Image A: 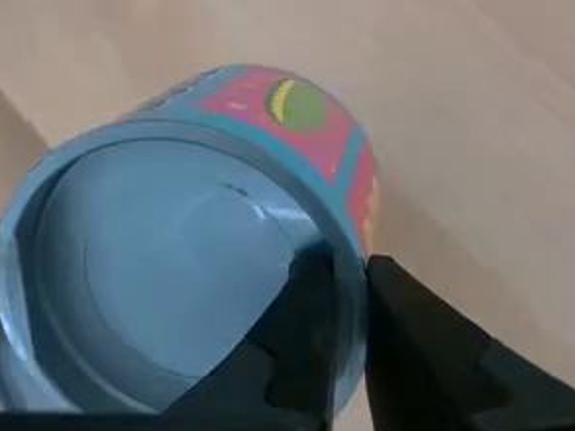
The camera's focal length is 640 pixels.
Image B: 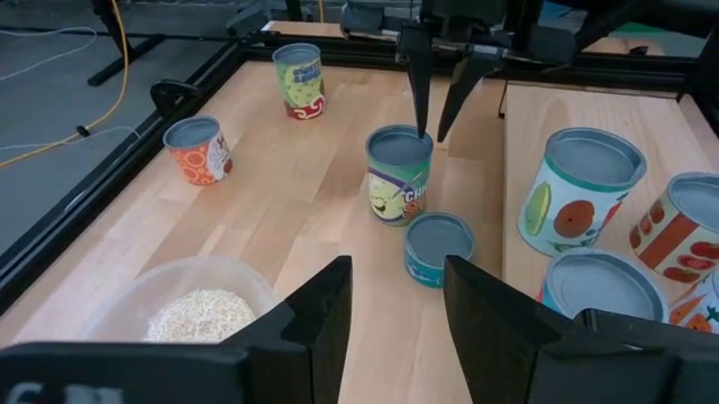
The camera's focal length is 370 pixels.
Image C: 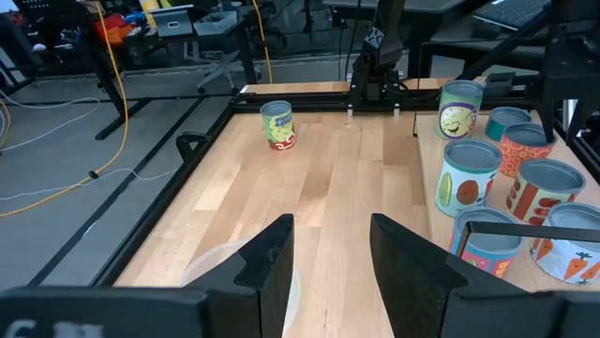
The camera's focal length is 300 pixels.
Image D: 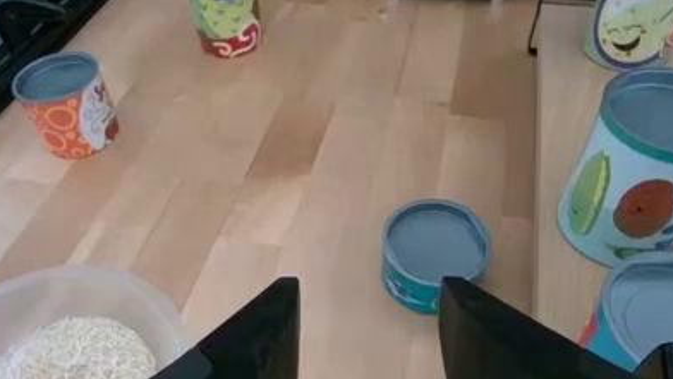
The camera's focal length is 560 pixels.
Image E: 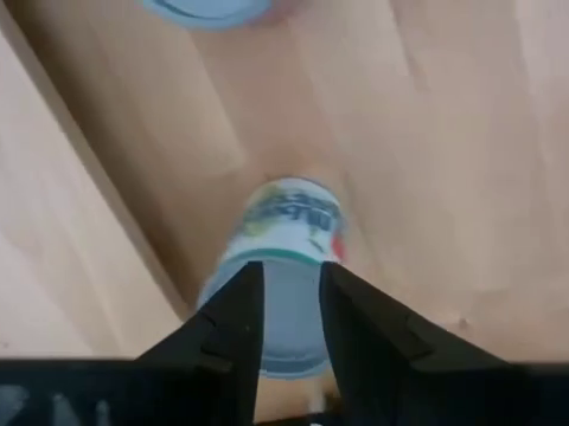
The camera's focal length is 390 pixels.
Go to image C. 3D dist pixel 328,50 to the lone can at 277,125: 313 cm
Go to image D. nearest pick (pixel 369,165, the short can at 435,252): the short can at 435,252
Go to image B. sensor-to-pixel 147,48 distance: 267 cm
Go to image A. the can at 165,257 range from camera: 12 cm
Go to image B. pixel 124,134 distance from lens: 197 cm
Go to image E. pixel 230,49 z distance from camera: 19 cm
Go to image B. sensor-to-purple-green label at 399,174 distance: 33 cm
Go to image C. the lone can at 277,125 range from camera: 61 cm
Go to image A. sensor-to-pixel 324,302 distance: 9 cm
